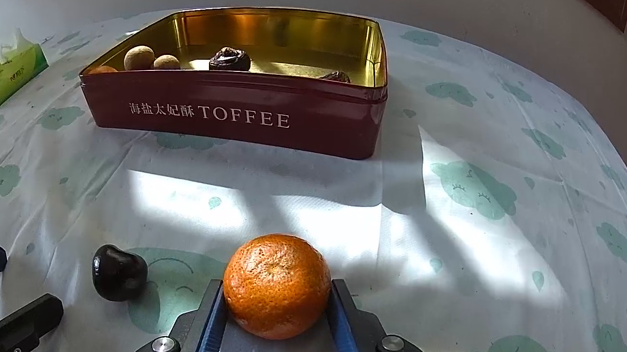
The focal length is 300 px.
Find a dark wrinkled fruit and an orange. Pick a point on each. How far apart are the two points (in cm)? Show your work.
Dark wrinkled fruit: at (120, 273), depth ≈ 11.6 cm
Orange: at (276, 277), depth ≈ 10.1 cm
Offset in the image plane ≈ 6.8 cm
Depth offset = 11.6 − 10.1 = 1.5 cm
Total distance = √(offset in the image plane² + depth offset²) = √(6.8² + 1.5²) = 7.0 cm
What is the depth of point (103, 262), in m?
0.116
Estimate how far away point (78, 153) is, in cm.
19.7
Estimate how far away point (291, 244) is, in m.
0.110
